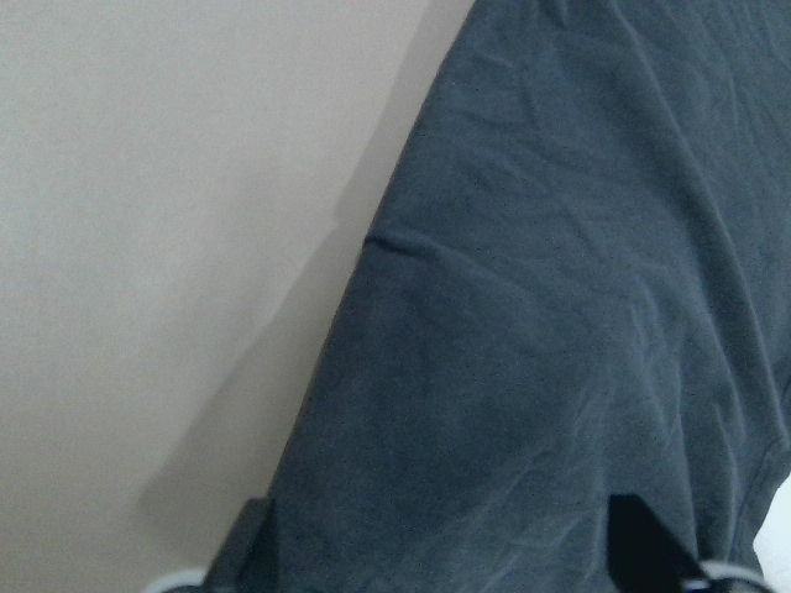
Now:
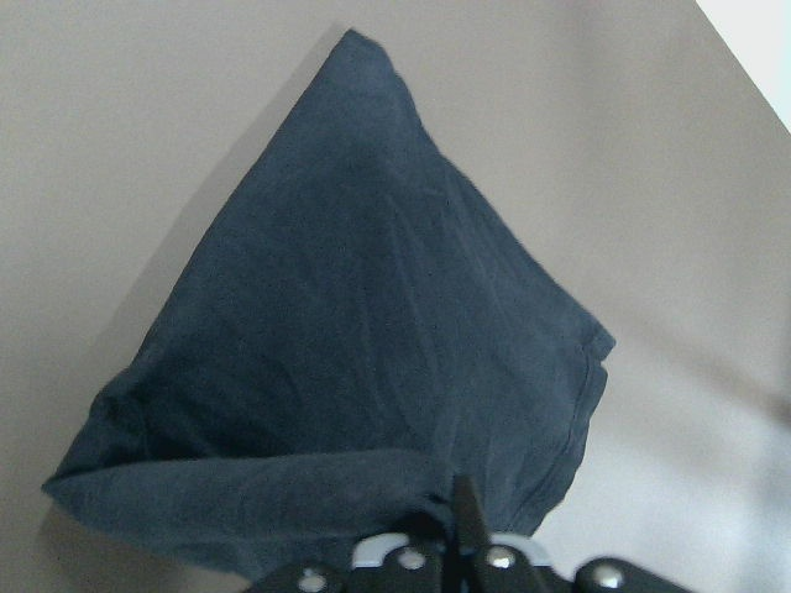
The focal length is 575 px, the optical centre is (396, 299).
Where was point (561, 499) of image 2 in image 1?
out of view
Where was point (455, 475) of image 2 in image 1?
on the gripper
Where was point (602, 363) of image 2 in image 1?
out of view
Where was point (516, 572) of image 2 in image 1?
on the gripper
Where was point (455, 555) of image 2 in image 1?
on the gripper
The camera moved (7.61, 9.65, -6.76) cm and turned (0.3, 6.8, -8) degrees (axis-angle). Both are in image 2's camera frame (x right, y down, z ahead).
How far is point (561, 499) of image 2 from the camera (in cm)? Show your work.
Match in image 1: out of view, so can't triangulate
Depth by eye ≈ 44.1 cm
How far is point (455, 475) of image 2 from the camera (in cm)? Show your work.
Match in image 1: it moves with the camera, so can't triangulate
Depth by eye ≈ 14.7 cm
